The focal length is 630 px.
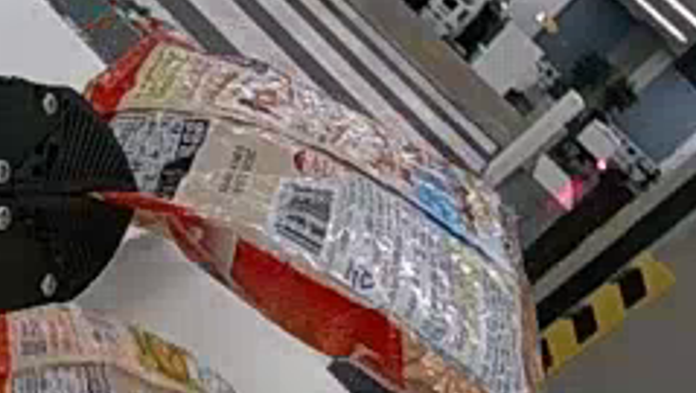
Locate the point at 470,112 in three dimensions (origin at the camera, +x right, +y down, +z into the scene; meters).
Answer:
(1.246, -0.870, 6.553)

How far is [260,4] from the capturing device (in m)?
4.119

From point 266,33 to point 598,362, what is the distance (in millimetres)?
2633

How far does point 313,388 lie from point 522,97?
9132mm

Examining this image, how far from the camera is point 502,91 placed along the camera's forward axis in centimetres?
853.4

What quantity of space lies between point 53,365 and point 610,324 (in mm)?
1988

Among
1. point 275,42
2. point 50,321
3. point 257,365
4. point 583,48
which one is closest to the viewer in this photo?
point 50,321

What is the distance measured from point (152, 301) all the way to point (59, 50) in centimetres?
27.0

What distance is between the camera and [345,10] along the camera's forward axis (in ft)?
19.620

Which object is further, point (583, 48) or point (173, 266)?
point (583, 48)

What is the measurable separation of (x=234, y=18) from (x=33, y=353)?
11.272 feet

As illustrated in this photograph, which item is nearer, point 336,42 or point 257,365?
point 257,365

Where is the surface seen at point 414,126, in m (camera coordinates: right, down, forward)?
(0.474, -0.504, 4.576)

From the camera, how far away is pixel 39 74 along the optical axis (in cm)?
53.6

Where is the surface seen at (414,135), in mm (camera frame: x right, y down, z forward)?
(459, -428, 4438)

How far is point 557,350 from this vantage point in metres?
2.086

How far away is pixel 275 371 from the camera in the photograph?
0.523 m

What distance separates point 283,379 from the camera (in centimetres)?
52.1

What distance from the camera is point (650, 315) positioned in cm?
194.2

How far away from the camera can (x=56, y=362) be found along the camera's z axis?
0.932 ft

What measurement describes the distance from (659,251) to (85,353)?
2.074 metres

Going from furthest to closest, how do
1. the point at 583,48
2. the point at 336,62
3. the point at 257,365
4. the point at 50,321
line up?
the point at 583,48 > the point at 336,62 > the point at 257,365 > the point at 50,321

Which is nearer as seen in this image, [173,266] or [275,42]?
[173,266]
